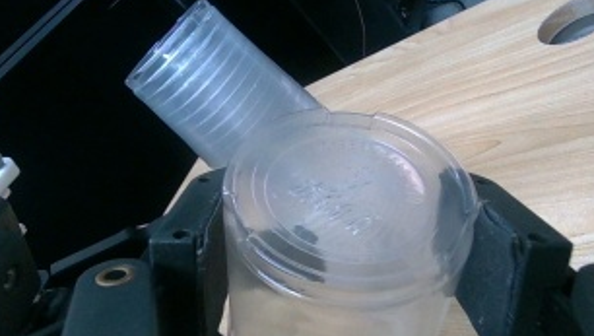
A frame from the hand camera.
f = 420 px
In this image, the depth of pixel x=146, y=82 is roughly 16.9cm.
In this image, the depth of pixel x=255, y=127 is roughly 17.6cm.
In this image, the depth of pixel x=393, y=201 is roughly 8.8cm.
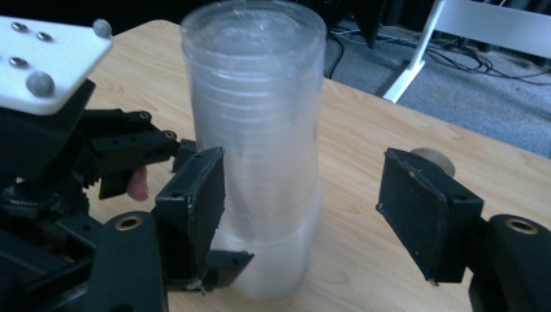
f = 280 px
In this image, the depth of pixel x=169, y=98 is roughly 38.6cm.
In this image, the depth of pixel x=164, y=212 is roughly 6.7cm.
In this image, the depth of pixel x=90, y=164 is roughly 14.4cm.
